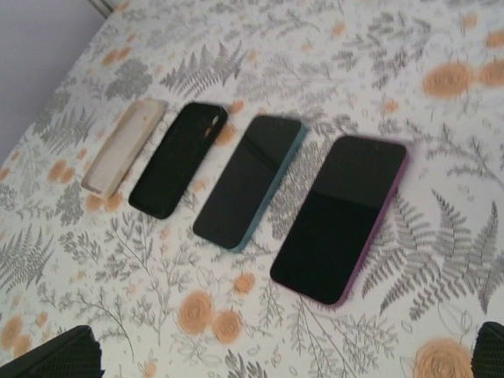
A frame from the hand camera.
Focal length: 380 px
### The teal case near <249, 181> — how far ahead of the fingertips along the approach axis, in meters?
0.280 m

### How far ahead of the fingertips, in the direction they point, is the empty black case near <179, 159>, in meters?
0.359 m

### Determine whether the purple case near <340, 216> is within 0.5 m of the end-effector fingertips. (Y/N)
Y

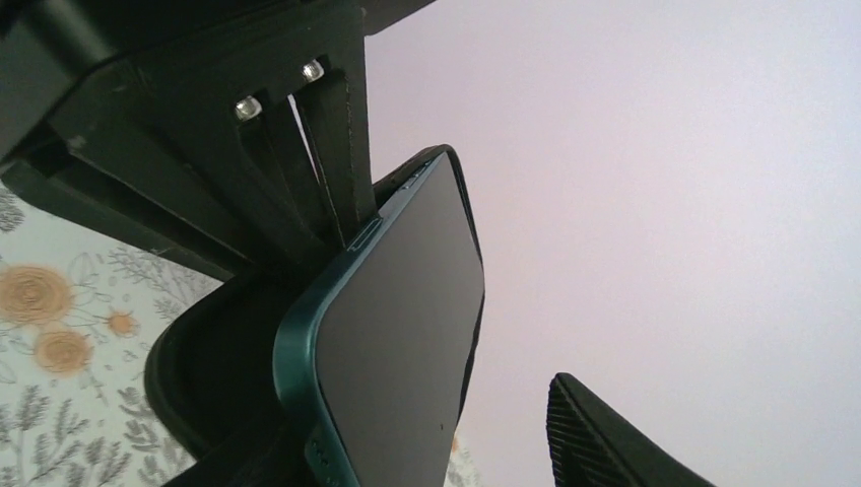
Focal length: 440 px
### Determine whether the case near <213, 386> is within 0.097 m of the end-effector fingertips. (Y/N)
Y

